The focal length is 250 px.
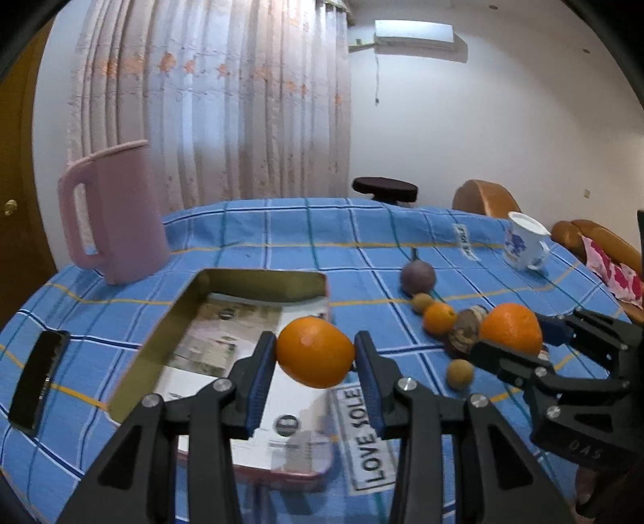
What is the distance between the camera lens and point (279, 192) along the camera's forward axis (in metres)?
1.563

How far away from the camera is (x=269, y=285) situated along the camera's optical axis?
26.8 cm

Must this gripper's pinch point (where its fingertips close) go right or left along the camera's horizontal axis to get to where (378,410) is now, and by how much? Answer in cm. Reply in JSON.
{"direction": "right", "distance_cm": 2.1}

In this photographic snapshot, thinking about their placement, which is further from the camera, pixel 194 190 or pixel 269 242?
pixel 194 190

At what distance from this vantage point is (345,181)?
94.28 inches

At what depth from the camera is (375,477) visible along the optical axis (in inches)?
4.68

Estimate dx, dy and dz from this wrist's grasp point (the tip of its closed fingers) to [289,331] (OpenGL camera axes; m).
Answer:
(-0.012, 0.009, 0.018)

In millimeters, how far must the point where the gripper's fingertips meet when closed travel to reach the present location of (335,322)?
129

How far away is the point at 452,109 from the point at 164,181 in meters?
2.519

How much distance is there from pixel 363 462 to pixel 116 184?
420 mm

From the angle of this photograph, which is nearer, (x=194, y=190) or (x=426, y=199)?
(x=194, y=190)

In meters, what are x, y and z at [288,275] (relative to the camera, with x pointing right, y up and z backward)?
(-0.028, 0.000, -0.259)

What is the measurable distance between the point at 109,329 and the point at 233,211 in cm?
29.5

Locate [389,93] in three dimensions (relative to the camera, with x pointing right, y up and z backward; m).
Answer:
(0.759, 1.851, -1.912)

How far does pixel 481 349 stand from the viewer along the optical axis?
4.40 inches

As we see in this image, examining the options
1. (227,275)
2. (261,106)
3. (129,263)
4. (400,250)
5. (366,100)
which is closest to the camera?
(227,275)

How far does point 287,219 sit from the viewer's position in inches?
16.85

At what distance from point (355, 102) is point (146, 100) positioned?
2.117 metres

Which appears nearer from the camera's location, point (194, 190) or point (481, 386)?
point (481, 386)

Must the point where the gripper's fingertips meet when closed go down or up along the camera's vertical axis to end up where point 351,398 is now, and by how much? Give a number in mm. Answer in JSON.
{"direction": "down", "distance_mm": 63}

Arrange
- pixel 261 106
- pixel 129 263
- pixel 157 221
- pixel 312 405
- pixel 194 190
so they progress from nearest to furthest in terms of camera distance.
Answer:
pixel 312 405 → pixel 129 263 → pixel 157 221 → pixel 194 190 → pixel 261 106

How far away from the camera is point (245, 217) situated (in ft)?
1.389

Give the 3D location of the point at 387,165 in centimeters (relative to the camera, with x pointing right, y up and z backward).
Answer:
(75.3, 114.9, -231.9)

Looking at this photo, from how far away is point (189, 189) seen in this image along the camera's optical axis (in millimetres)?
1006

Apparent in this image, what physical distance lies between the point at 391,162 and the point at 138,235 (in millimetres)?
2516

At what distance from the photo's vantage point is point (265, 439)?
0.144 m

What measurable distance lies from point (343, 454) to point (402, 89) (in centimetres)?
276.5
